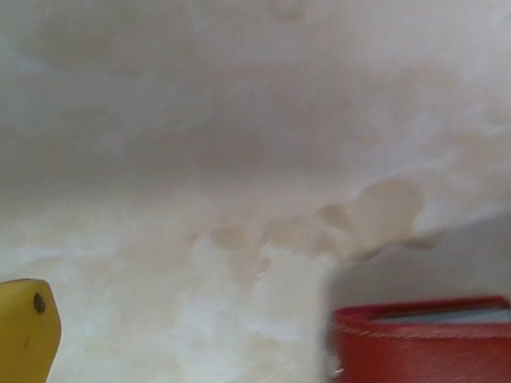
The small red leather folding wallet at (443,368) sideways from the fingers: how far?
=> Right by 0.035 m
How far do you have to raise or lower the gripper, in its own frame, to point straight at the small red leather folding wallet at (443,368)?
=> Down by 0.059 m
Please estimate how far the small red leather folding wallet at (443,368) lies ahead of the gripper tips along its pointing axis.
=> 0.035 m
